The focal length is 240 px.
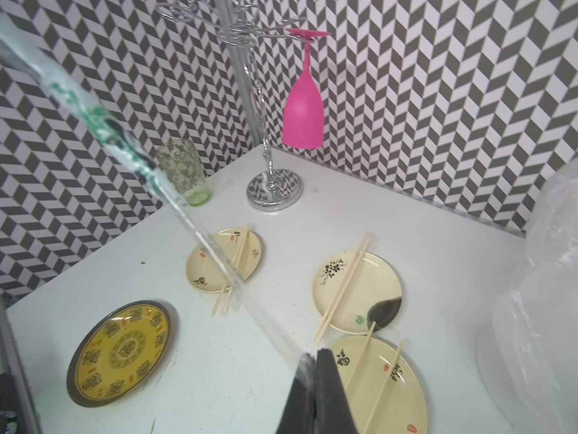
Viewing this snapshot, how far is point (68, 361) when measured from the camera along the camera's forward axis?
1.352 ft

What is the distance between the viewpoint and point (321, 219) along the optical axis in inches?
22.40

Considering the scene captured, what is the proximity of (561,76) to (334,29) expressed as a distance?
0.375m

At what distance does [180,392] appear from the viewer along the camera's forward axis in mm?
351

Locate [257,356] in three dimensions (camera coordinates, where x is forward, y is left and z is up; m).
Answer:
(0.371, 0.048, -0.203)

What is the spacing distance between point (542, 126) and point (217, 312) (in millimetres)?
593

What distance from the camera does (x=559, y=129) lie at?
34.5 centimetres

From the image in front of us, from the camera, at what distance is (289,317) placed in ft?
1.341

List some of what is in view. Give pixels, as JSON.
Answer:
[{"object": "sleeve", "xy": [106, 127]}]

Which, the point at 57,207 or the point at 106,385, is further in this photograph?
the point at 57,207

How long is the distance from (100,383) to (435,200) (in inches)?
27.42

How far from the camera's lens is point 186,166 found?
1.992 feet

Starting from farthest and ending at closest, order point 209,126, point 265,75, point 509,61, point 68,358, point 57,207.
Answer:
1. point 209,126
2. point 265,75
3. point 57,207
4. point 68,358
5. point 509,61

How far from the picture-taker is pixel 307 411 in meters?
0.062

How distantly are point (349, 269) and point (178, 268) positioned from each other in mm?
354

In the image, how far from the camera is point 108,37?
1.760 feet

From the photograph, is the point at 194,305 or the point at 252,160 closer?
the point at 194,305

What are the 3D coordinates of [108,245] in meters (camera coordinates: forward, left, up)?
(0.598, 0.430, -0.066)
